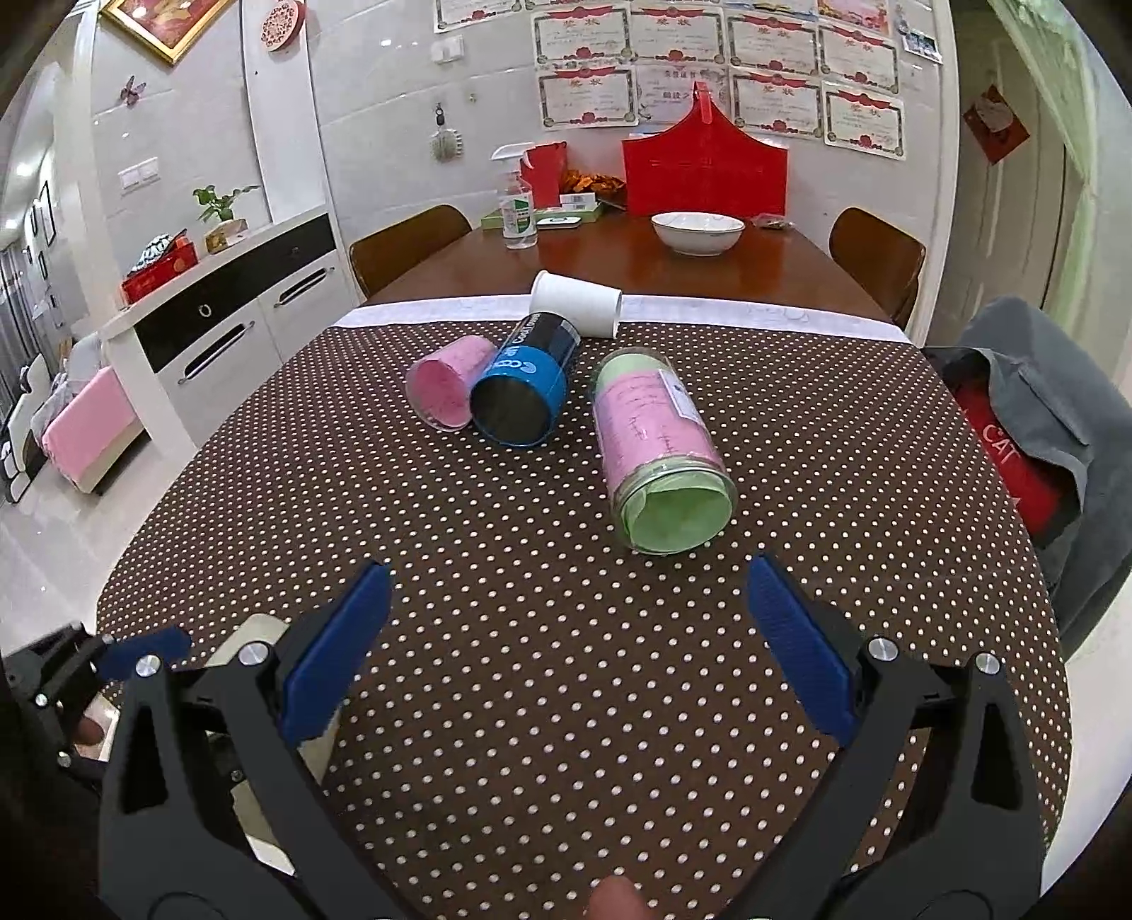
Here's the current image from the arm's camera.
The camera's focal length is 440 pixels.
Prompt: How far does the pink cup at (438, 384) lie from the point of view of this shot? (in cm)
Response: approx. 34.7 centimetres

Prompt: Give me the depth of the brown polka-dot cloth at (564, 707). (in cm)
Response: approx. 18.5 centimetres

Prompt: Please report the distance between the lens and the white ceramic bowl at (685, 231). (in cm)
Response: approx. 65.7 centimetres

